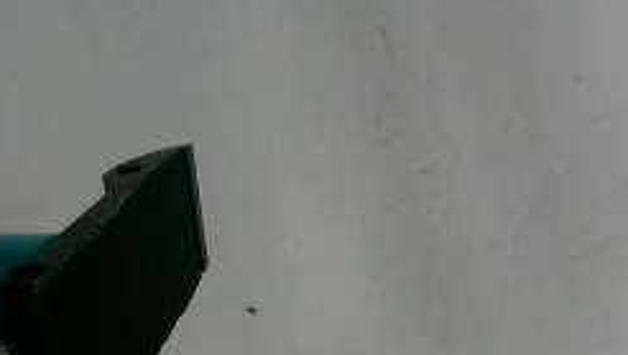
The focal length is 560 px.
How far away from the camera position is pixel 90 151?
23.2 cm

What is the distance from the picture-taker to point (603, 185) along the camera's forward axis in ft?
0.738

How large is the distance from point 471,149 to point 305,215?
74 millimetres

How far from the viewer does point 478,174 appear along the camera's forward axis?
0.744 feet

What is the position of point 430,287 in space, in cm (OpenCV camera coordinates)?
(5.0, 4.7, 23.6)

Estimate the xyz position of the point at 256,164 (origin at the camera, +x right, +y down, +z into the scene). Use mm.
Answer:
(-22, -6, 230)

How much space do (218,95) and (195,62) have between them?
1.6cm

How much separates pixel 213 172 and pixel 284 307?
63 millimetres

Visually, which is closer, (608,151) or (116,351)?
(116,351)

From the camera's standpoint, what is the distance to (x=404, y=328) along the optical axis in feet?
0.785

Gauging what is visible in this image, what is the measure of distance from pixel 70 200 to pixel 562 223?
0.202m

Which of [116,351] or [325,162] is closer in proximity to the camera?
[116,351]

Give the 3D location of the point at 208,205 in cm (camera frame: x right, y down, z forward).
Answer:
(-4.1, 1.1, 23.4)

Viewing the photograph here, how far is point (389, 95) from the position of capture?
0.732 ft

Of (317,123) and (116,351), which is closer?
(116,351)

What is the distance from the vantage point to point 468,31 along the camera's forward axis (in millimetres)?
217

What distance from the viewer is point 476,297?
0.773 ft

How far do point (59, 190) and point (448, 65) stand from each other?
162 mm

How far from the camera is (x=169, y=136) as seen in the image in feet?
0.754

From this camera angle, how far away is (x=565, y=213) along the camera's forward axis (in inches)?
8.97

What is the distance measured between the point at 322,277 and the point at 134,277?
0.161 metres
